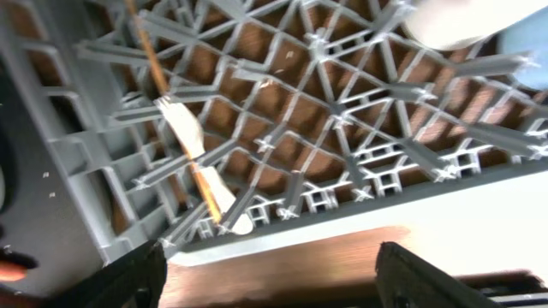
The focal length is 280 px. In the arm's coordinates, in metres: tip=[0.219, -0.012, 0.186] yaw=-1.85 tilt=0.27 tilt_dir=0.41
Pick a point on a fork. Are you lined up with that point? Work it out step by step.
Fork: pixel (192, 140)
Where the gripper would land: (306, 146)
Offset right in the picture: about -0.105 m
Offset up in the picture: about 0.010 m
Picture right, in the arm's axes = (cos(yaw), sin(yaw)) = (cos(-1.85), sin(-1.85)) = (-0.276, -0.961)
Picture up, in the arm's axes = (-sin(yaw), cos(yaw)) = (0.961, -0.276)
Move = offset right * picture right + offset up * picture up = -0.105 * (-0.276, -0.961) + 0.010 * (0.961, -0.276) = (0.039, 0.098) m
Goal = tip + move = (0.219, -0.012) + (0.039, 0.098) = (0.258, 0.086) m
Distance to move = sqrt(0.039^2 + 0.098^2) = 0.105 m
Lined up (within 0.02 m)? 0.105 >= 0.02, so no
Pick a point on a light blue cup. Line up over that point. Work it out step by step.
Light blue cup: pixel (529, 55)
Where the gripper would land: (306, 146)
Offset right in the picture: about 0.129 m
Offset up in the picture: about 0.075 m
Picture right, in the arm's axes = (cos(yaw), sin(yaw)) = (cos(-1.85), sin(-1.85)) = (-0.276, -0.961)
Picture up, in the arm's axes = (-sin(yaw), cos(yaw)) = (0.961, -0.276)
Move = offset right * picture right + offset up * picture up = 0.129 * (-0.276, -0.961) + 0.075 * (0.961, -0.276) = (0.036, -0.145) m
Goal = tip + move = (0.219, -0.012) + (0.036, -0.145) = (0.255, -0.157) m
Distance to move = sqrt(0.036^2 + (-0.145)^2) = 0.149 m
Lined up before the move (within 0.02 m)? 0.149 >= 0.02, so no
